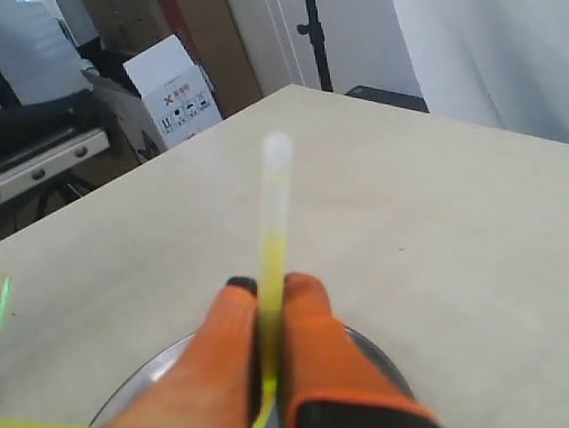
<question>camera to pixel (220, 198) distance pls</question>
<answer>74.4 cm</answer>
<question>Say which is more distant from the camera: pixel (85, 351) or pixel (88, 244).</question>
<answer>Pixel (88, 244)</answer>
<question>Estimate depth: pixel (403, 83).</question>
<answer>130.6 cm</answer>
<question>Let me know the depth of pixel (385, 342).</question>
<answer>46.5 cm</answer>
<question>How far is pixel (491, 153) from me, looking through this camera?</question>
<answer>64.9 cm</answer>
